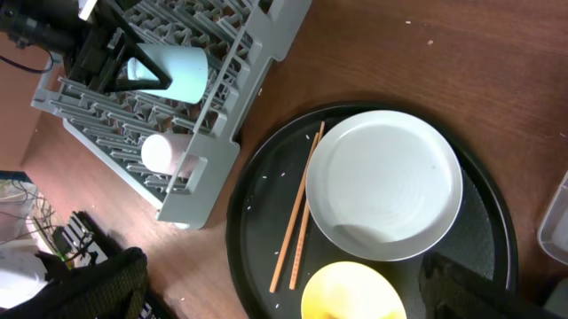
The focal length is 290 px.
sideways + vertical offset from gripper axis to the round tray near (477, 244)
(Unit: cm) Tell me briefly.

It's 21.6cm right and 14.6cm down.

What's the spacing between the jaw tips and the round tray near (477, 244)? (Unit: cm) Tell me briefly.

My estimate: 31.6cm.

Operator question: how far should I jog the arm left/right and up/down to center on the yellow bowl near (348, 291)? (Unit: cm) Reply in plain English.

Needs 8.4cm right and 23.6cm down to point at the yellow bowl near (348, 291).

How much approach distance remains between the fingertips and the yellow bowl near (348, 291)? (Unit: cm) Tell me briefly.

The yellow bowl near (348, 291): 19.2cm.

